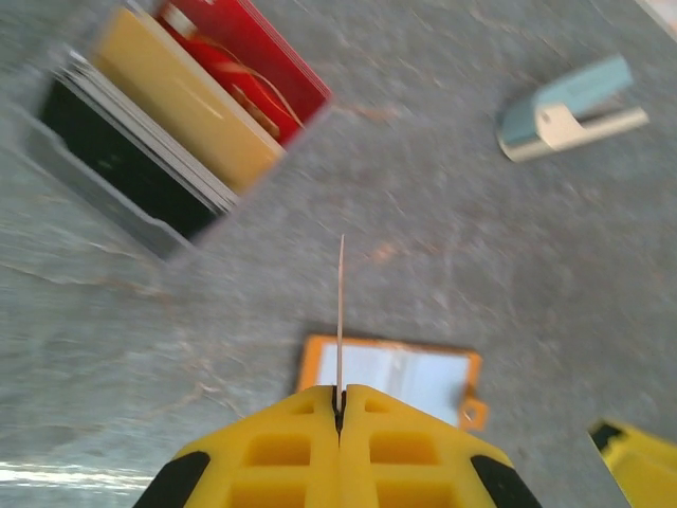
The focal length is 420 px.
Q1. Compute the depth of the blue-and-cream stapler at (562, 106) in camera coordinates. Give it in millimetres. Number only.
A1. 328

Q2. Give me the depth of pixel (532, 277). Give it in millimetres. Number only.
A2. 375

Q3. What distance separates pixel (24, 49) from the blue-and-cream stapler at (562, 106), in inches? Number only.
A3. 14.1

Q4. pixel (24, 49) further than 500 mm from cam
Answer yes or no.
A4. No.

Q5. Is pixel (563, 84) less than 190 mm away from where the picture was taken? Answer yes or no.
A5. No.

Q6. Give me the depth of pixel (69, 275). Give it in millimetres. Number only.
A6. 221

